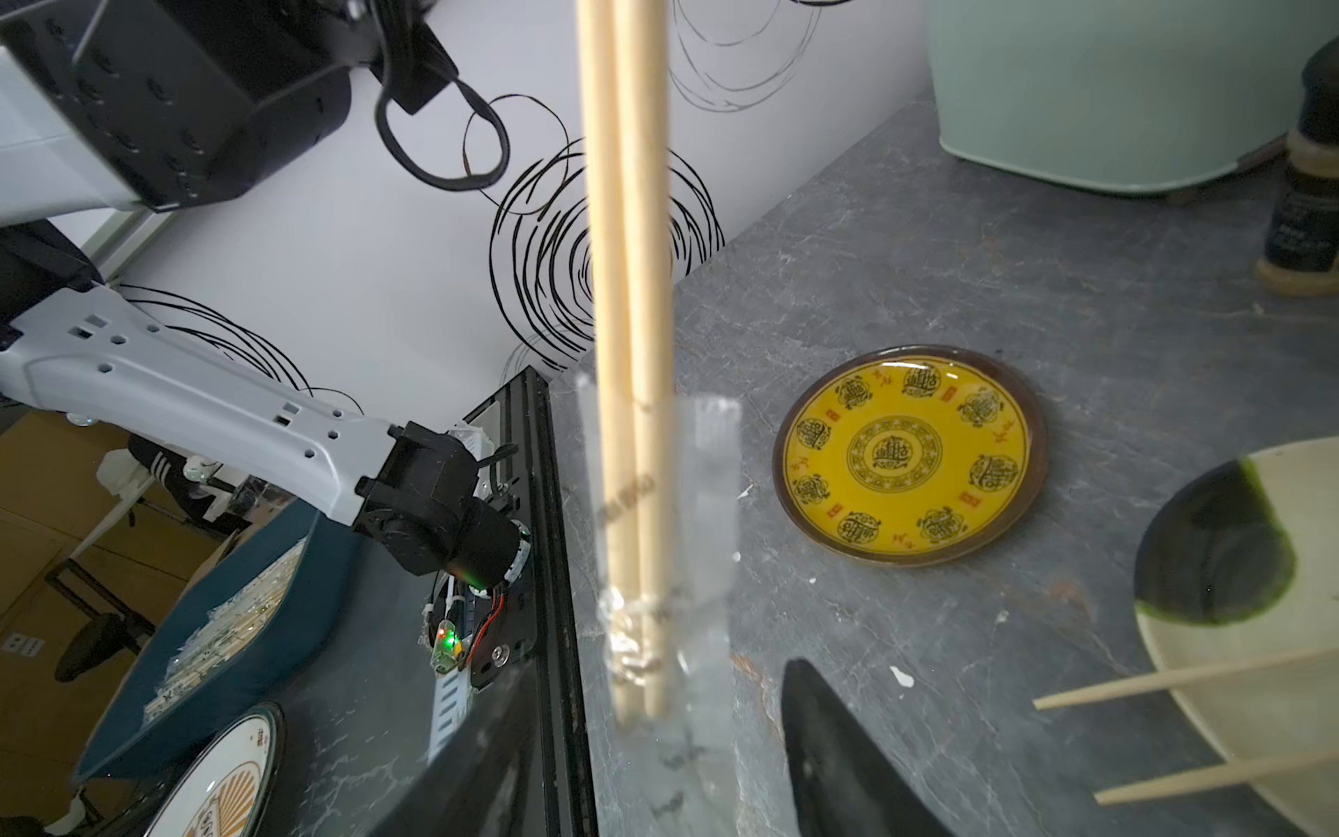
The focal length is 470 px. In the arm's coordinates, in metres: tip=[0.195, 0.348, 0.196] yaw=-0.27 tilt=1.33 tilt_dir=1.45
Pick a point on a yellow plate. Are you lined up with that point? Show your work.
Yellow plate: pixel (909, 457)
Where the gripper would land if it went straight down: (878, 831)
Gap right in the picture ≈ 0.074 m
Gap up in the picture ≈ 0.163 m
Picture right, in the arm's axes = (cos(yaw), sin(yaw)) = (cos(-0.27), sin(-0.27)) = (0.964, -0.267)
Picture up, in the arm's axes = (-sin(yaw), cos(yaw)) = (0.267, 0.964)
Move = gap right · picture right + gap up · picture up = 0.074 · (0.964, -0.267) + 0.163 · (0.267, 0.964) = (0.115, 0.137) m
Goal = tip + move = (0.195, 0.348) + (0.115, 0.137) = (0.310, 0.485) m
Length of the move = √(0.115² + 0.137²) = 0.179 m
Lined up (within 0.02 m)? 0.179 ≥ 0.02, so no
